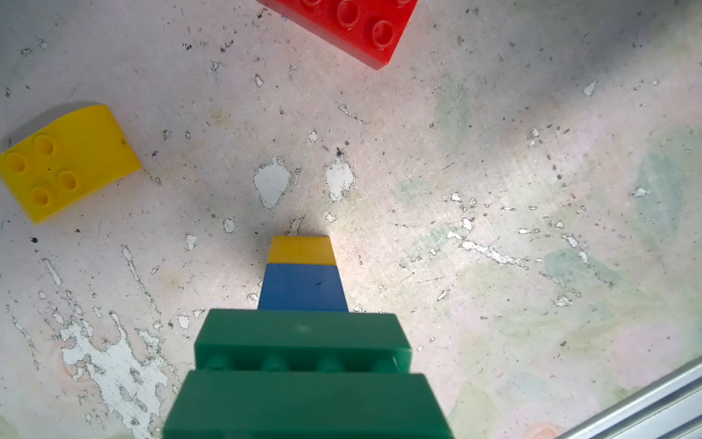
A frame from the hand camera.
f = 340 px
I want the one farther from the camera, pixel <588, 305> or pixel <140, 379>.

pixel <588, 305>

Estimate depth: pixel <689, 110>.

197 millimetres

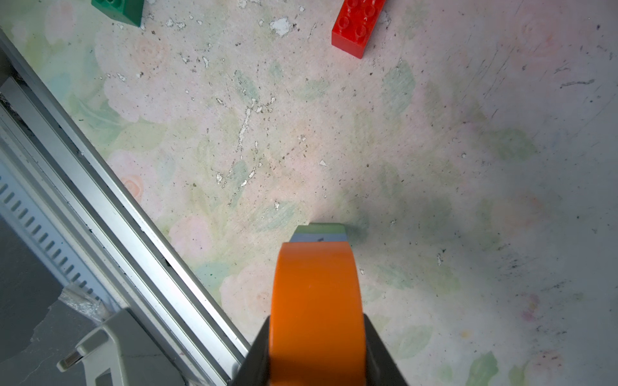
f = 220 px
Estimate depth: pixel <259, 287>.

239 millimetres

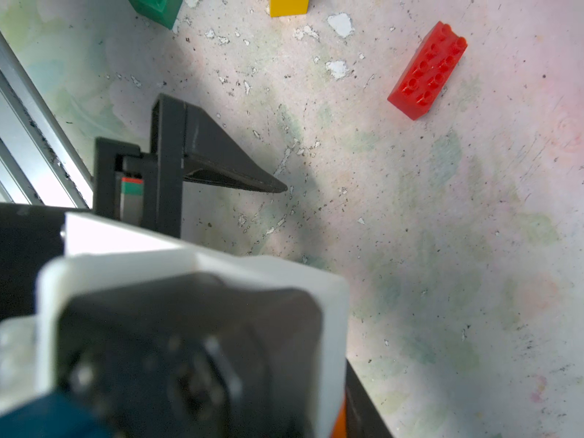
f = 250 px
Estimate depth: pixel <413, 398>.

246 millimetres

